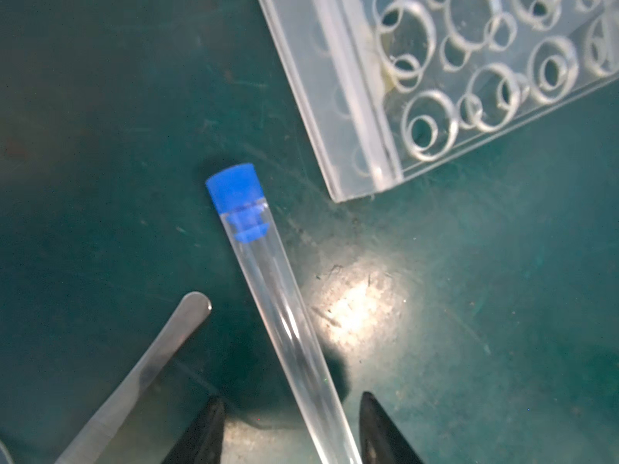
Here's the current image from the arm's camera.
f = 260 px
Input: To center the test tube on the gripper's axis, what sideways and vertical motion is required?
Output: Go 0 inches to the left and 1 inch up.
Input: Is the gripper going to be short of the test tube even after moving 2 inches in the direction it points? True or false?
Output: false
